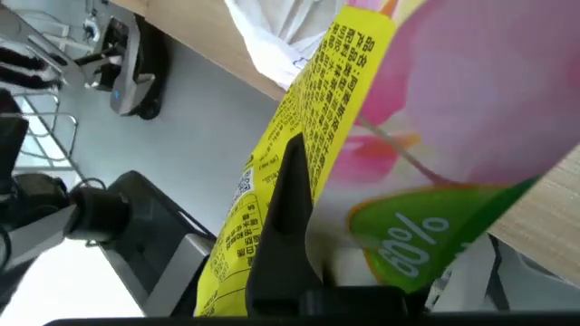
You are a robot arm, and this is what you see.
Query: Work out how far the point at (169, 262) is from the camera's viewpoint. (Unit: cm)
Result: About 45.1 cm from the camera.
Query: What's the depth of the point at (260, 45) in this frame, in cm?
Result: Somewhere near 35.9 cm.
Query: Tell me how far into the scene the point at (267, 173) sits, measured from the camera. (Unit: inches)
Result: 4.8 in from the camera.
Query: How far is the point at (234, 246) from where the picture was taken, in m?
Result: The camera is 0.109 m from the point at (234, 246).
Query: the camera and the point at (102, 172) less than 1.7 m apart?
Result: no
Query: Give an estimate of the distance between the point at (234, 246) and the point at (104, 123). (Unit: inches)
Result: That's roughly 100.0 in.
